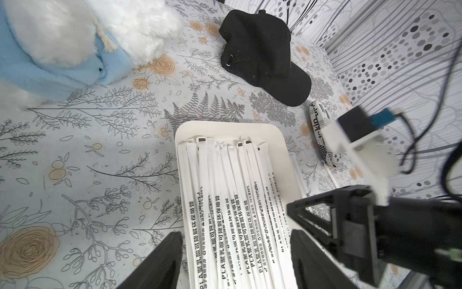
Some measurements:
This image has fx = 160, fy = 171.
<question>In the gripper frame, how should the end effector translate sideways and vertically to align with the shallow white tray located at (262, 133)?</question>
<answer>To line the gripper up with the shallow white tray located at (262, 133) in its own frame, it should move 52 mm to the right and 25 mm down.</answer>
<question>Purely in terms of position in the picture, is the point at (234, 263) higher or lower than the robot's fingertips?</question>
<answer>In the picture, the point at (234, 263) appears lower than the robot's fingertips.</answer>
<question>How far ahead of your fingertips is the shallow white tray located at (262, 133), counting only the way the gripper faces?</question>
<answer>For the fingertips to be even with the shallow white tray, the arm must advance 208 mm.</answer>
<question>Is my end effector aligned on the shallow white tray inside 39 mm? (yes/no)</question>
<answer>no</answer>
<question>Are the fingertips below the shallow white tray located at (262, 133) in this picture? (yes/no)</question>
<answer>Yes.</answer>
